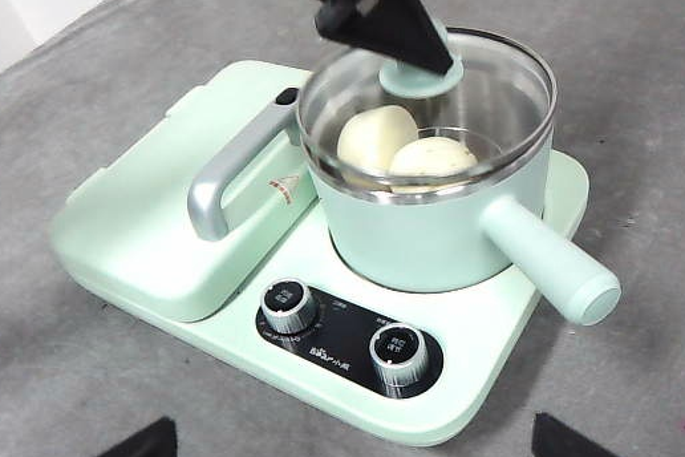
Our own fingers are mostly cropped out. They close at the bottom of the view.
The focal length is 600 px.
Distance from the fingertips to the pot handle at <578, 286>: 20.6cm.
The off-center distance of the knob at <290, 307> from the gripper centerline is 4.0cm left.
The gripper's remaining advance to be level with the knob at <290, 307> is 24.8cm.
